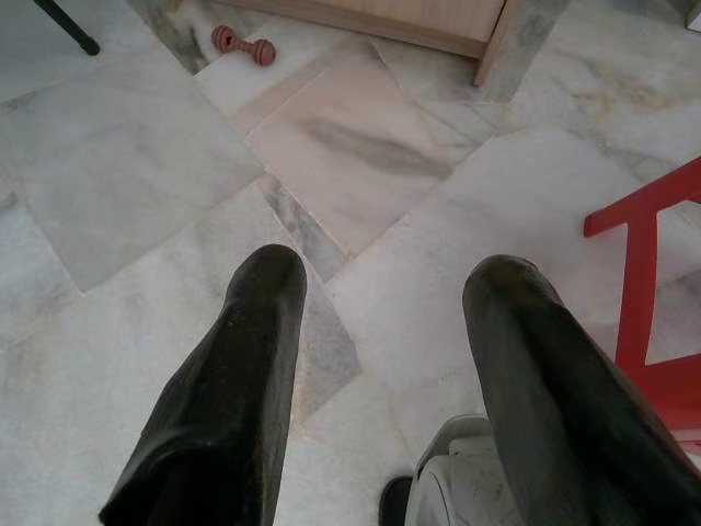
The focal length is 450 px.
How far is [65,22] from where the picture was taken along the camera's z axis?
71.1 cm

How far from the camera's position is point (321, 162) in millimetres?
703

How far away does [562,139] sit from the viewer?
29.19 inches

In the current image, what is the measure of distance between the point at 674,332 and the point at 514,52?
1.769 ft

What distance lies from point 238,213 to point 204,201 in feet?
0.19

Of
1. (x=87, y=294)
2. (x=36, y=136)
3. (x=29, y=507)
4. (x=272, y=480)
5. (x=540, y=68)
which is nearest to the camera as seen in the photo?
(x=272, y=480)

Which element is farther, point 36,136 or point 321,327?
point 36,136

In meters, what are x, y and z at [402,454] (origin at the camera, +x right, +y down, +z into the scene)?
(0.063, 0.239, 0.560)

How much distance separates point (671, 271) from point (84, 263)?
86.8 centimetres

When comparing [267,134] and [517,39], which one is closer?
[267,134]

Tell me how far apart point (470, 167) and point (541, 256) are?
180 mm

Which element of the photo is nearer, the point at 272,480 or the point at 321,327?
the point at 272,480

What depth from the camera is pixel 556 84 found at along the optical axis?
78.2 cm

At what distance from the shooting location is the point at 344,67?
77.2cm

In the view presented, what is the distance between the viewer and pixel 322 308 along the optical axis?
623 mm

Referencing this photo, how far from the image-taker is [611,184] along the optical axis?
716mm

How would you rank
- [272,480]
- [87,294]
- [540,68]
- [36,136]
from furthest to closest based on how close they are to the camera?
[540,68] → [36,136] → [87,294] → [272,480]

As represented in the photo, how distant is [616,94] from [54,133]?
3.154 ft

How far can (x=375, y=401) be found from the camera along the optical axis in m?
0.58

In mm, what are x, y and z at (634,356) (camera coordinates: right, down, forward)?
(307, 100, 481)

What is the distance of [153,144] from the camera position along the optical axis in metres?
0.71

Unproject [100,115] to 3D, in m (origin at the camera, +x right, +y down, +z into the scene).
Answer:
(-0.419, -0.247, 0.732)

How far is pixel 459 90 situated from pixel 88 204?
629mm
